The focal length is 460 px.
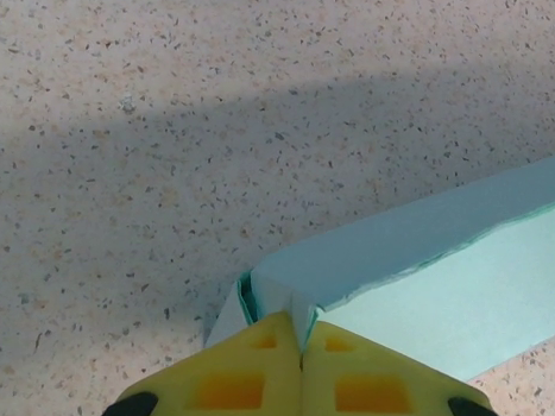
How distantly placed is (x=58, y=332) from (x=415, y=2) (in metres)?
0.258

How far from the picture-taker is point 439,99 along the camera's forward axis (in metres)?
0.261

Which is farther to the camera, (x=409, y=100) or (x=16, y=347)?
(x=409, y=100)

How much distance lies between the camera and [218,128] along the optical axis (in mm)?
221

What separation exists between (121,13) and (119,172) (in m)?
0.081

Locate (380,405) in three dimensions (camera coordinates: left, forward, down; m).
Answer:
(-0.016, 0.074, 0.031)

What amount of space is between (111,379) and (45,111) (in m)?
0.116

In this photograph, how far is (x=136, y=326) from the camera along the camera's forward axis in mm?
193

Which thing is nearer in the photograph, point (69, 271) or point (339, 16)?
point (69, 271)

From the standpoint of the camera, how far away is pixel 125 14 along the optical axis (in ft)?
0.727

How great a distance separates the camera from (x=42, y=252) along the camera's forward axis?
19.0 centimetres

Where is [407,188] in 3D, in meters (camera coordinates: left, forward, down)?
(-0.069, 0.242, -0.010)

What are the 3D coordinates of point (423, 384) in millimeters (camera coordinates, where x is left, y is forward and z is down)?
(-21, 68, 25)

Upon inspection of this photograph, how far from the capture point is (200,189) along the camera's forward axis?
0.213 meters

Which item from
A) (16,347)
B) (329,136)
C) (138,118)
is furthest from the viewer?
(329,136)

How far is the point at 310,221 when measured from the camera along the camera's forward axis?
22.4 cm

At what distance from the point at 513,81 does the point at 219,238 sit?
0.211 metres

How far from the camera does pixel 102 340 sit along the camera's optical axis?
0.620 feet

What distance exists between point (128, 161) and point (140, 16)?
75 mm

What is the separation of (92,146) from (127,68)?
0.042 m

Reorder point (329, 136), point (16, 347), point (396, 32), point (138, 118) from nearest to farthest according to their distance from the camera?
point (16, 347) < point (138, 118) < point (329, 136) < point (396, 32)

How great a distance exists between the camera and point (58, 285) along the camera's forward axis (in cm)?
18.9

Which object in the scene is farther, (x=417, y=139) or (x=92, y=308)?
(x=417, y=139)
